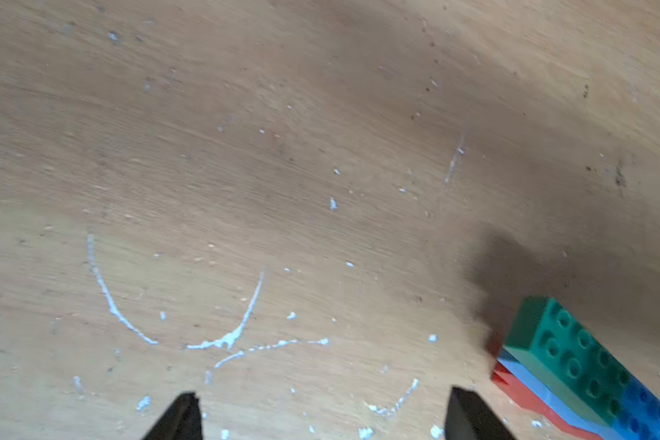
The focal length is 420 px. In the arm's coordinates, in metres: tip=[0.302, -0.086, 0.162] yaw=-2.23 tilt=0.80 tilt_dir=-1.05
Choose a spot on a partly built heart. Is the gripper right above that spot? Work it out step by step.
Partly built heart: pixel (573, 370)
Where the gripper would land: (214, 339)
Offset right in the picture ≈ 0.174 m
Offset up in the picture ≈ -0.014 m
Picture right, in the arm's axes = (cos(yaw), sin(yaw)) = (cos(-2.23), sin(-2.23)) = (-0.612, -0.790)
Picture up, in the arm's axes = (-sin(yaw), cos(yaw)) = (0.790, -0.612)
Move = offset right × picture right + offset up × picture up = 0.174 × (-0.612, -0.790) + (-0.014) × (0.790, -0.612) = (-0.118, -0.129) m
Target = tip + move = (0.302, -0.086) + (-0.118, -0.129) = (0.184, -0.215) m
Length of the move = √((-0.118)² + (-0.129)²) = 0.175 m
Lined up (within 0.02 m)? 0.175 ≥ 0.02, so no
